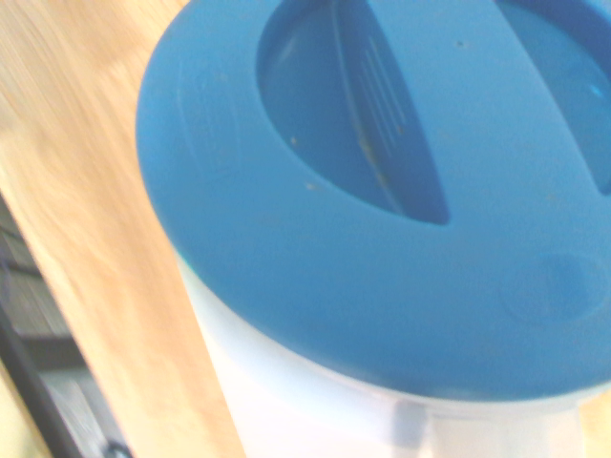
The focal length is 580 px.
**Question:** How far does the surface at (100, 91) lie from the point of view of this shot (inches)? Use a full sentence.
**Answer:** Relative to the camera, the surface at (100, 91) sits at a depth of 17 in.

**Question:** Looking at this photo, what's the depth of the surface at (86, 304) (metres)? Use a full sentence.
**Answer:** In camera coordinates, the surface at (86, 304) has a depth of 0.41 m.

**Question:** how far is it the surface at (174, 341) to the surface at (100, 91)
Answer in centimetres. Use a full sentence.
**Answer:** Between the surface at (174, 341) and the surface at (100, 91), the distance is 19 cm.

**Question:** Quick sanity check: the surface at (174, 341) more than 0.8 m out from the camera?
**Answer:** No

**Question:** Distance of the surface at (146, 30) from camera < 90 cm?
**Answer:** Yes

